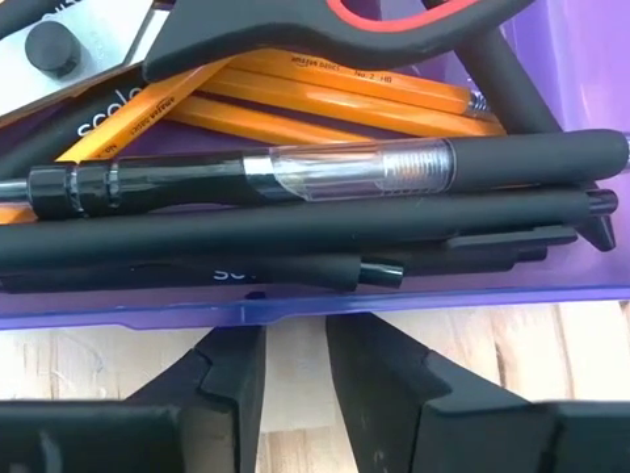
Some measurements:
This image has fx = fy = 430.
**Question:** How much should the claw move across and up or down to aim at the black pen located at <337, 225>, in centimetres? Count right and down as positive.
**Answer:** 0.5, -2.9

**Question:** Moving forward 9 centimeters along where it's aimed, does the hand stay short of the purple box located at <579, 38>? True or false?
**Answer:** False.

**Question:** distance from fingertips to the red-handled scissors located at <215, 28>, in centimetres?
**Answer:** 6.8

**Question:** What do the fingertips have to move, sideways, up/down and forward/back, to reach the orange pencil located at <414, 120>, in centimetres? Use signs: + is right and down and forward.
**Answer:** 2.8, -4.7, 1.2

**Question:** For the next grasp on the purple box, shift left or shift right?
**Answer:** right

